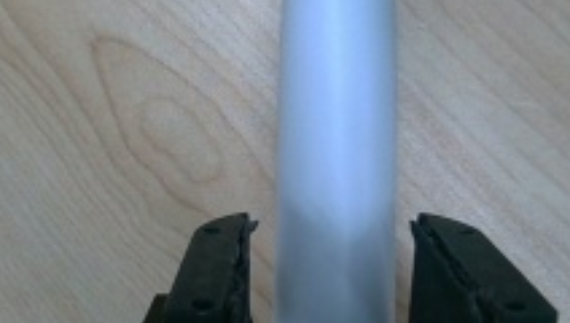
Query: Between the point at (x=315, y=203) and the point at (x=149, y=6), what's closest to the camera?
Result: point at (x=315, y=203)
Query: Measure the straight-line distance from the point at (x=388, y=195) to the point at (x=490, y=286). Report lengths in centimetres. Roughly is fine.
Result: 4
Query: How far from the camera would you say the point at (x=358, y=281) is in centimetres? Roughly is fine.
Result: 9
